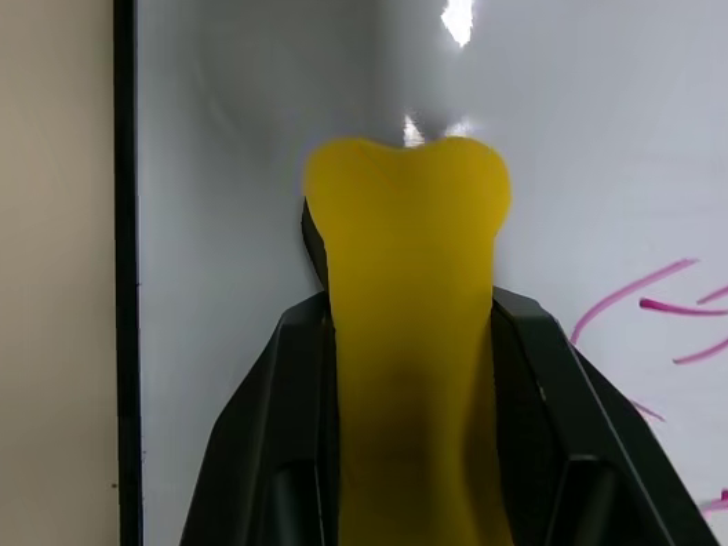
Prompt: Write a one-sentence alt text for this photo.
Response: A dark gripper holds a yellow object with a two-lobed end in front of a glossy white surface with pink pen strokes.

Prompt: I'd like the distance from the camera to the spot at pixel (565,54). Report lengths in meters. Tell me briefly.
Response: The spot at pixel (565,54) sits 0.106m from the camera.

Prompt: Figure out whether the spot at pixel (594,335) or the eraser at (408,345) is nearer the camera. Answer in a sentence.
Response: Depth-wise, of the eraser at (408,345) and the spot at pixel (594,335), the nearer is the eraser at (408,345).

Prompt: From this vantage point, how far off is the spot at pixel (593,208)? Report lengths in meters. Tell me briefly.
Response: The depth at the spot at pixel (593,208) is 0.111m.

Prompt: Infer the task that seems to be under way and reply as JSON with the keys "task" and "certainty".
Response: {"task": "wiping pink marks off a whiteboard with a held yellow eraser", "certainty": "likely"}

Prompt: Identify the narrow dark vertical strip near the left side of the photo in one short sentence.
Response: It is the black edge of a glossy white board.

